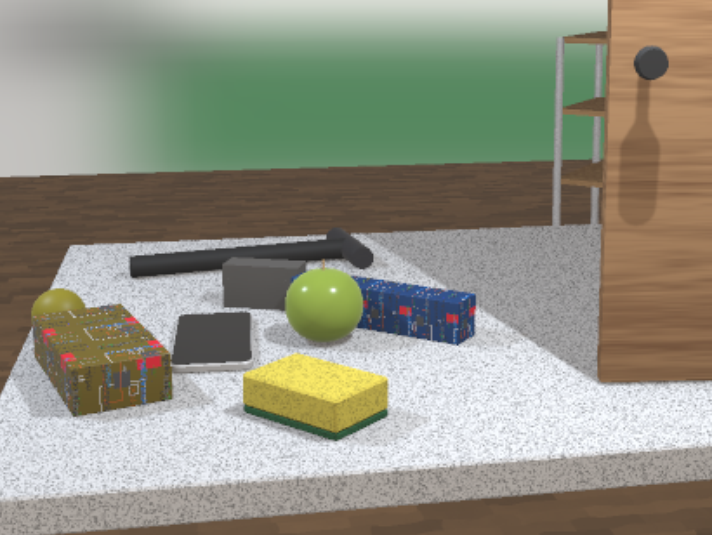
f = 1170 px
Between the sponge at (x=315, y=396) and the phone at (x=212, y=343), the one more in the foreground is the sponge.
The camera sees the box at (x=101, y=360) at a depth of 38 inches.
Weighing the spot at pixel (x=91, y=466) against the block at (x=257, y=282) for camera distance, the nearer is the spot at pixel (x=91, y=466).
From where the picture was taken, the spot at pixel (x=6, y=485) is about 33 inches away.
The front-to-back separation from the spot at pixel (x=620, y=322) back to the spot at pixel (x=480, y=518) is 44 inches.
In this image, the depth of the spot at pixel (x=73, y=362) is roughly 38 inches.
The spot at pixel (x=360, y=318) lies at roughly 44 inches from the camera.
